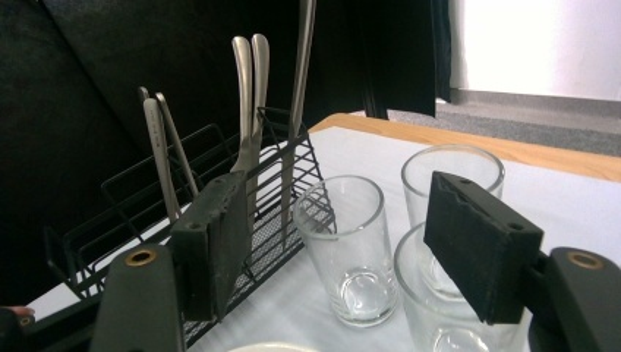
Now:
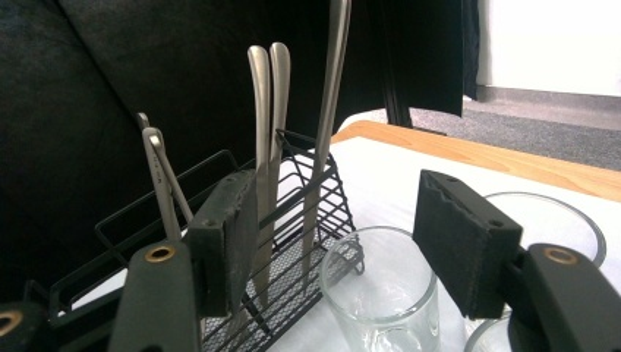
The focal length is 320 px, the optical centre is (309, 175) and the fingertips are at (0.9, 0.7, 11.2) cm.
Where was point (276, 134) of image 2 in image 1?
[257, 112]
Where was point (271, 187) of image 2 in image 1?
[253, 156]
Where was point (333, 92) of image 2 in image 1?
[303, 70]
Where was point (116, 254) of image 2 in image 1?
[119, 211]
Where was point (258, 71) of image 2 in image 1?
[241, 57]
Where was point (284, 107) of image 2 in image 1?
[264, 88]
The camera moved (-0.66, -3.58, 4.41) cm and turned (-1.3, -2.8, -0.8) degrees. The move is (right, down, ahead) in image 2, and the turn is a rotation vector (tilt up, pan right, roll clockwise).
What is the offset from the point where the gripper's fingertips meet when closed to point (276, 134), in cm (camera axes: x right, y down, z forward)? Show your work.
Same point in image 1: (257, 112)
Lens distortion: small
Without the rotation = (257, 112) rotated by (1.3, 2.8, 0.8) degrees = (274, 104)
Parallax in y = 104 - 134 = -30 px
Pixels from centre = 104 - 175 = -71 px
Depth = (focal length · move down - pixels from centre · move ahead) / parallax = (320 · (-3.58) - (-71) · 4.41) / (-30) = (-1145.6 - (-313.11)) / (-30) = -832.49 / (-30) = 27.7 cm
Right of the camera = (x - centre x) · depth / focal length = (276 - 309) · 27.7 / 320 = -2.9 cm
Down from the camera = (y - centre y) · depth / focal length = (134 - 175) · 27.7 / 320 = -3.5 cm
From the fingertips = (right, down, depth) - fingertips = (-2.9, -3.5, 27.7) - (0.9, 0.7, 11.2) = (-3.8, -4.2, 16.5) cm
Between the fingers? no
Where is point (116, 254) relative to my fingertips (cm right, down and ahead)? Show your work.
Same point in image 1: (119, 211)
Lens distortion: small
Without the rotation = (119, 211) rotated by (1.3, 2.8, 0.8) degrees = (140, 200)
Parallax in y = 200 - 254 = -54 px
Pixels from centre = 200 - 175 = 25 px
Depth = (focal length · move down - pixels from centre · move ahead) / parallax = (320 · (-3.58) - 25 · 4.41) / (-54) = (-1145.6 - 110.25) / (-54) = -1255.85 / (-54) = 23.3 cm
Right of the camera ≈ -14.2 cm
Down from the camera ≈ 5.8 cm
From the fingertips = (right, down, depth) - fingertips = (-14.2, 5.8, 23.3) - (0.9, 0.7, 11.2) = (-15.1, 5.1, 12.1) cm
Between the fingers? no
